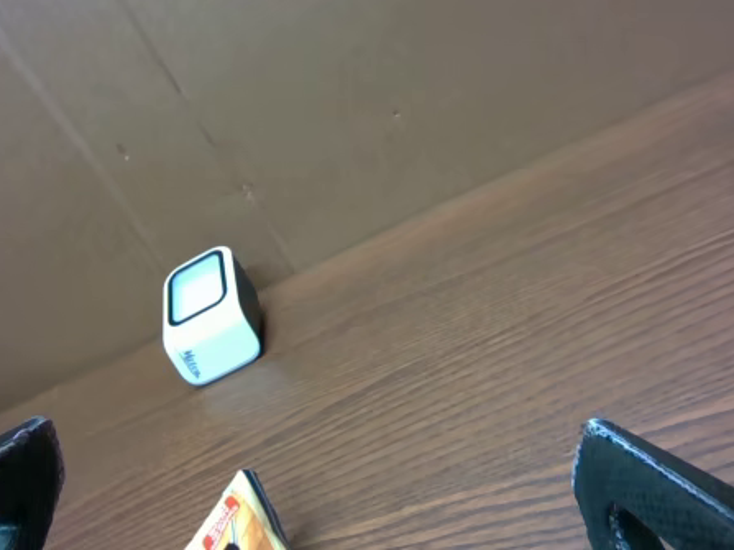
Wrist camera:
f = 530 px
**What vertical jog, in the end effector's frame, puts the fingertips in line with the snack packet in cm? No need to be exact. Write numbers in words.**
down: seventeen centimetres

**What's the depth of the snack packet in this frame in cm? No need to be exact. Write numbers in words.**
twenty-seven centimetres

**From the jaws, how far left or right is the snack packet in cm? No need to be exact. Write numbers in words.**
left: four centimetres

